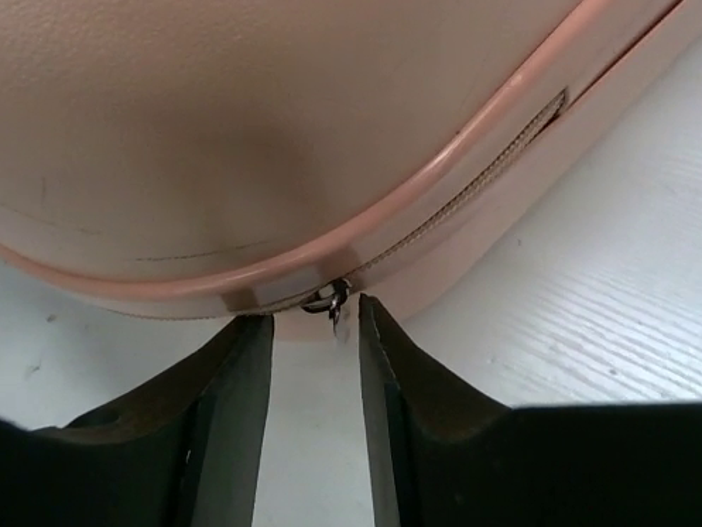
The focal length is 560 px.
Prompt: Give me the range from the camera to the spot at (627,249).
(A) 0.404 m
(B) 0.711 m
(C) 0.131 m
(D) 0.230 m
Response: (D) 0.230 m

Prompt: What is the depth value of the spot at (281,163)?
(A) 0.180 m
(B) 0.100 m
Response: (B) 0.100 m

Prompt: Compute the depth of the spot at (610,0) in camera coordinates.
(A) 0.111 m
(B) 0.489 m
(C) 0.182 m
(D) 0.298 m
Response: (A) 0.111 m

